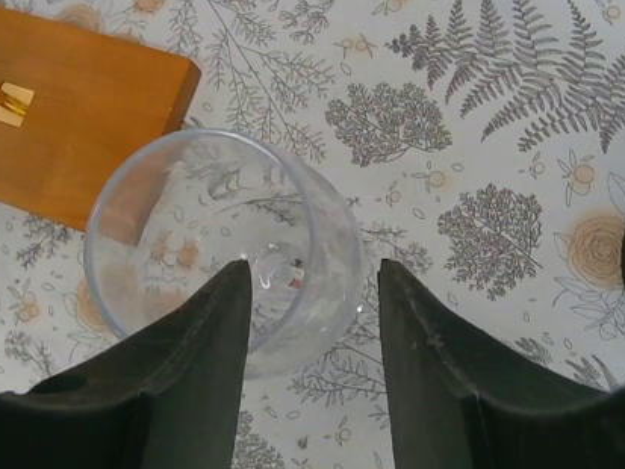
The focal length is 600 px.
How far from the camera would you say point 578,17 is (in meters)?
0.340

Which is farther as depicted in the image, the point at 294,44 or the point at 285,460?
the point at 294,44

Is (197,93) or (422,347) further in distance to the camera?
(197,93)

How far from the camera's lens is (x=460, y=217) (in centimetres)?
33.6

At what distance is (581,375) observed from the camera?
31.4cm

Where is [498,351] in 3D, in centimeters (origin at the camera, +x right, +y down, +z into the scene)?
(2.8, 1.8, 9.0)

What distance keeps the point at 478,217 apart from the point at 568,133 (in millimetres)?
70

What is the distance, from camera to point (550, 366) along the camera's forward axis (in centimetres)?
31.7

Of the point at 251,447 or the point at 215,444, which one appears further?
the point at 251,447

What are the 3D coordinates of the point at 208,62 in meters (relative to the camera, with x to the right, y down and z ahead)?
(-0.067, -0.110, 0.376)

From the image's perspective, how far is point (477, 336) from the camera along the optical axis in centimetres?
9.6

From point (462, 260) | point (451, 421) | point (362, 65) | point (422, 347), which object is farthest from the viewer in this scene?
point (362, 65)

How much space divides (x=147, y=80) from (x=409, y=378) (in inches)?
12.17

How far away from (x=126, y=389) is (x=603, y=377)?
0.989ft

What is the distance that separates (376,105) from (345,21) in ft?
0.193

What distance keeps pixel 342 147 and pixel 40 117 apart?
19.0 cm

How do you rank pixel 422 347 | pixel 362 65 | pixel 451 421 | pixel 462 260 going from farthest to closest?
pixel 362 65
pixel 462 260
pixel 422 347
pixel 451 421

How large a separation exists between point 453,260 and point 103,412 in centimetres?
29.5

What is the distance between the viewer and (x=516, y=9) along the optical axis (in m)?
0.347

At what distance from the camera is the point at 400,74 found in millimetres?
354

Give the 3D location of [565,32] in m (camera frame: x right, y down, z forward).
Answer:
(0.149, -0.119, 0.341)

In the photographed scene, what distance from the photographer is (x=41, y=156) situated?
36.4cm

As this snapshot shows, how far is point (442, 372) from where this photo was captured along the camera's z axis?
3.17 inches
